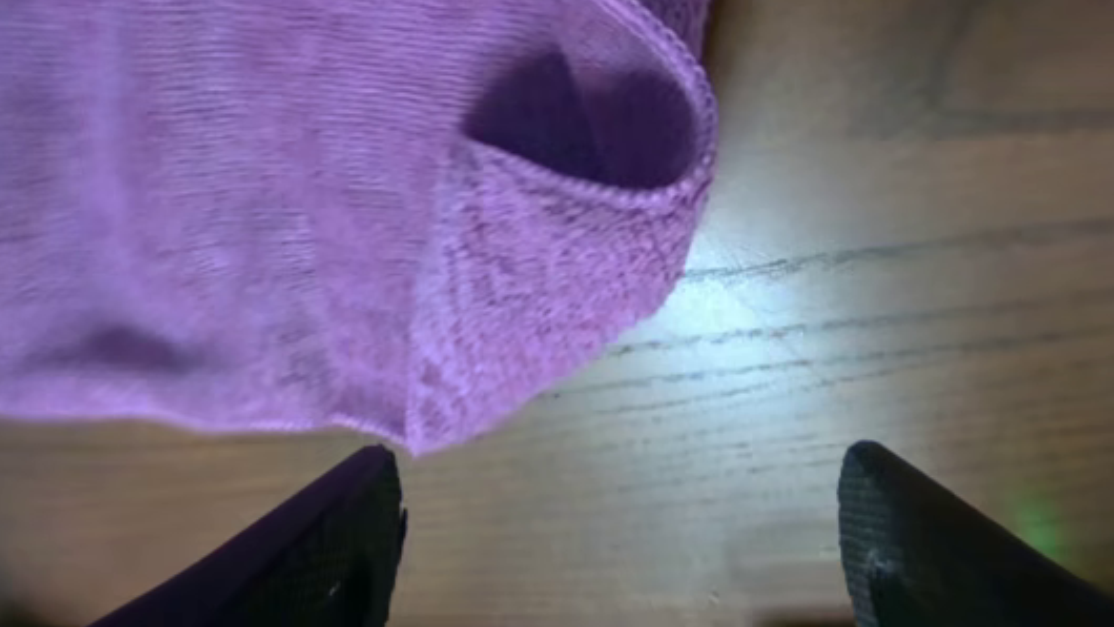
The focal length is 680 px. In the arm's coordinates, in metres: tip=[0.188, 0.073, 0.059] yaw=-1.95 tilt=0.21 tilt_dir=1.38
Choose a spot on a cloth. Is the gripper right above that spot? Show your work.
Cloth: at (331, 110)
Where the gripper would land: (680, 250)
Offset right in the image ≈ -0.085 m
Offset up in the image ≈ 0.030 m
Image right, in the arm's axes = (cos(yaw), sin(yaw)) = (cos(-1.95), sin(-1.95)) = (-0.370, -0.929)
Image up, in the arm's axes = (-sin(yaw), cos(yaw)) = (0.929, -0.370)
Move = offset right · image right + offset up · image up = -0.085 · (-0.370, -0.929) + 0.030 · (0.929, -0.370) = (0.059, 0.068) m
New position = tip + move = (0.188, 0.073) + (0.059, 0.068) = (0.247, 0.141) m
Distance to move = √(0.059² + 0.068²) = 0.090 m
Lined up (within 0.02 m)? 0.090 ≥ 0.02, so no
